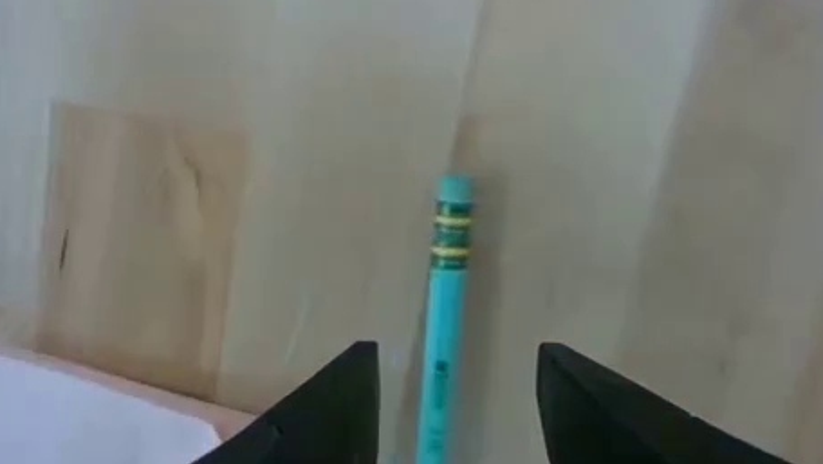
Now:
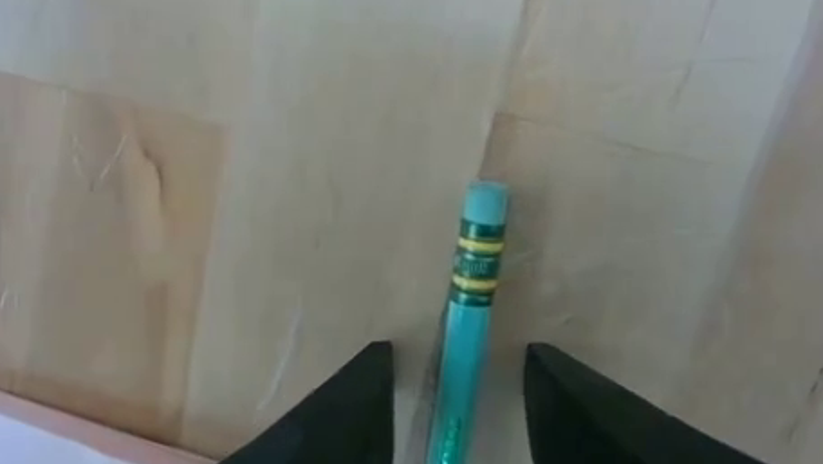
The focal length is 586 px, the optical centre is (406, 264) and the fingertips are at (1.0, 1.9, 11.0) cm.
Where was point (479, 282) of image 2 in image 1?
[454, 250]
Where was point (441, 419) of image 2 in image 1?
[431, 365]
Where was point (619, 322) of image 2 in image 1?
[566, 276]
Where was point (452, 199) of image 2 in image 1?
[427, 187]
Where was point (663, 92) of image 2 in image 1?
[588, 92]
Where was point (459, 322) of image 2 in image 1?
[439, 283]
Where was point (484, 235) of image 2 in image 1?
[455, 212]
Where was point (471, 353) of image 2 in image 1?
[452, 308]
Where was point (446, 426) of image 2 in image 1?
[436, 371]
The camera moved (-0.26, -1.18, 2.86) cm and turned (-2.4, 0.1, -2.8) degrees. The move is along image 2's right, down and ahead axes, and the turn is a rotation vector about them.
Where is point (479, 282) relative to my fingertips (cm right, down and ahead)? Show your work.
In image 1: (454, 250)
Lens distortion: small
Without the rotation = (454, 250) rotated by (2.4, -0.1, 2.8) degrees = (454, 228)
Shift in y = 228 - 282 = -54 px
Pixels from centre = 228 - 264 = -36 px
Depth = (focal length × move down - pixels from centre × move ahead) / shift = (586 × (-1.18) - (-36) × 2.86) / (-54) = (-691.48 - (-102.96)) / (-54) = -588.52 / (-54) = 10.9 cm
Right of the camera = (x - centre x) × depth / focal length = (479 - 406) × 10.9 / 586 = 1.4 cm
Down from the camera = (y - centre y) × depth / focal length = (282 - 264) × 10.9 / 586 = 0.3 cm
Offset = (right, down, depth) - fingertips = (1.4, 0.3, 10.9) - (1.0, 1.9, 11.0) = (0.4, -1.6, -0.1) cm
Between the fingers? maybe
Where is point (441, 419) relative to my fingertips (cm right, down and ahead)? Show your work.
In image 1: (431, 365)
Lens distortion: small
Without the rotation = (431, 365) rotated by (2.4, -0.1, 2.8) degrees = (425, 341)
Shift in y = 341 - 419 = -78 px
Pixels from centre = 341 - 264 = 77 px
Depth = (focal length × move down - pixels from centre × move ahead) / shift = (586 × (-1.18) - 77 × 2.86) / (-78) = (-691.48 - 220.22) / (-78) = -911.7 / (-78) = 11.7 cm
Right of the camera = (x - centre x) × depth / focal length = (441 - 406) × 11.7 / 586 = 0.7 cm
Down from the camera = (y - centre y) × depth / focal length = (419 - 264) × 11.7 / 586 = 3.1 cm
Offset = (right, down, depth) - fingertips = (0.7, 3.1, 11.7) - (1.0, 1.9, 11.0) = (-0.3, 1.2, 0.7) cm
Between the fingers? maybe
